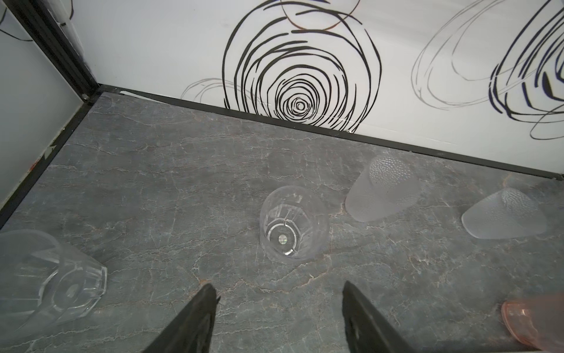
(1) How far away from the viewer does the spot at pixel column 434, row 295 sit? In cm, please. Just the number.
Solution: 30.9
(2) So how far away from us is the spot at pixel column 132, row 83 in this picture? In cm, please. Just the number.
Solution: 40.9
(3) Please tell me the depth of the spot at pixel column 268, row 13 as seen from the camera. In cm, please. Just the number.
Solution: 30.9
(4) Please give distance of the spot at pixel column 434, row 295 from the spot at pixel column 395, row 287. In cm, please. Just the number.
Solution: 6.6
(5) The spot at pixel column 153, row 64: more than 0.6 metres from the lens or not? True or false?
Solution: false
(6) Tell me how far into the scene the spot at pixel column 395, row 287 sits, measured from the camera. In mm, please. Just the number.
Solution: 305
